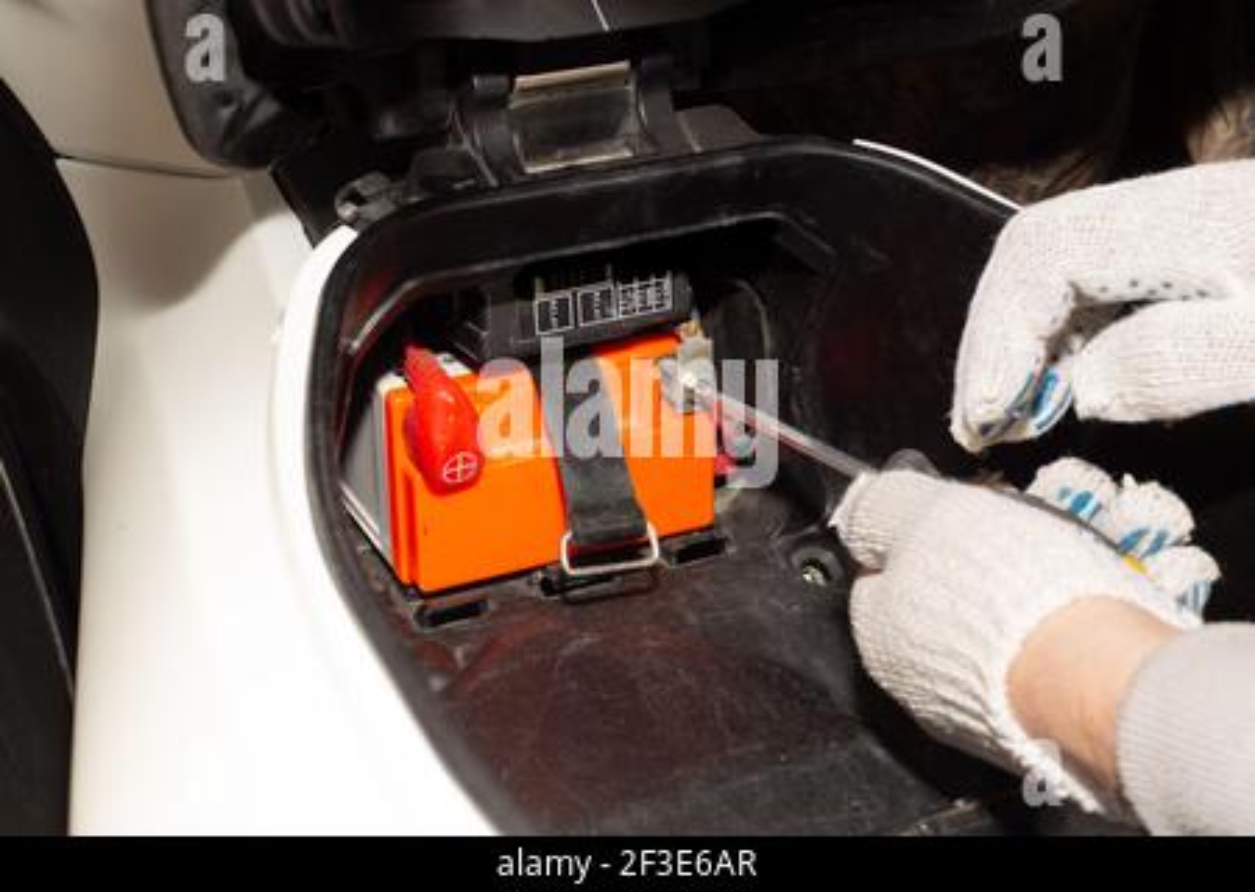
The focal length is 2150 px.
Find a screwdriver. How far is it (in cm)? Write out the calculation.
Pixel: (838, 455)
Edge pixels: (659, 372), (1144, 567)
Apparent size = √((1144 − 659)² + (567 − 372)²) = 523 px
Real size ≈ 21.3 cm
Distance from the camera = focal length × real size ÷ apparent size = 2150 × 21.3 ÷ 523 = 87.6 cm
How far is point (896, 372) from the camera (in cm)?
85.2
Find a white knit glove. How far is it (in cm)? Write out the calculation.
Pixel: (999, 592)
Edge pixels: (854, 636), (1189, 533)
Apparent size = √((1189 − 854)² + (636 − 533)²) = 350 px
Real size ≈ 11.2 cm
Distance from the camera = focal length × real size ÷ apparent size = 2150 × 11.2 ÷ 350 = 68.8 cm
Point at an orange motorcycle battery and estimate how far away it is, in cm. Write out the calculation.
Pixel: (520, 472)
Edge pixels: (350, 508), (712, 427)
Apparent size = √((712 − 350)² + (508 − 427)²) = 371 px
Real size ≈ 14.6 cm
Distance from the camera = focal length × real size ÷ apparent size = 2150 × 14.6 ÷ 371 = 84.6 cm
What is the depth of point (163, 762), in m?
0.646
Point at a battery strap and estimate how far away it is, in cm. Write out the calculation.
Pixel: (595, 472)
Edge pixels: (564, 369), (614, 544)
Apparent size = √((614 − 564)² + (544 − 369)²) = 182 px
Real size ≈ 7.2 cm
Distance from the camera = focal length × real size ÷ apparent size = 2150 × 7.2 ÷ 182 = 85.1 cm
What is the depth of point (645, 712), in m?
0.810
